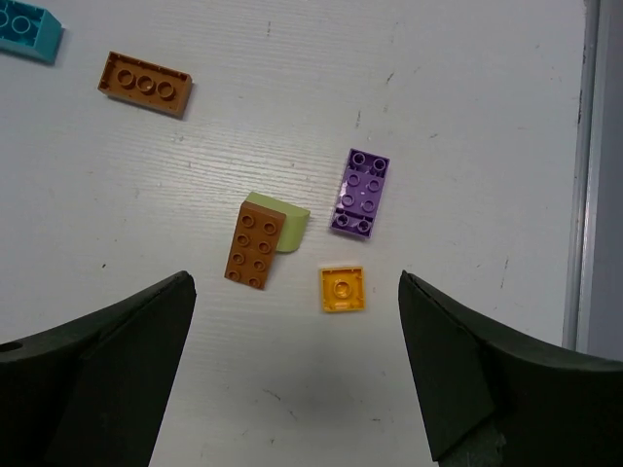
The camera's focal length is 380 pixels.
Query: To back off from the purple brick at pixel (360, 194), should the gripper head left or right in the camera's view?
Result: left
Query: If the arm on the image's left takes whichever of the two is further left, which does it take, the small yellow-orange brick at pixel (341, 289) or the long orange brick at pixel (145, 85)?
Result: the long orange brick
Query: If the photo is rotated 180 degrees, on which side of the small yellow-orange brick at pixel (341, 289) does the long orange brick at pixel (145, 85) appear, right or left?
Result: right
Query: Picture a shutter sliding up over the image from the bottom. Which gets covered first: the long orange brick at pixel (145, 85) or the purple brick at pixel (360, 194)?
Result: the purple brick
